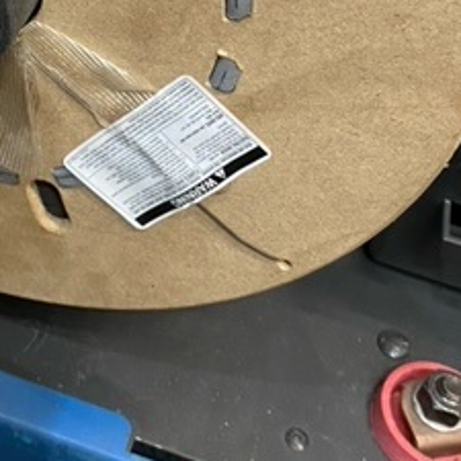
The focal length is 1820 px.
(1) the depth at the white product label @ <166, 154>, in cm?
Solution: ~51.5 cm
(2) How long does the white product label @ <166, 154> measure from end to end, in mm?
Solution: ~50 mm
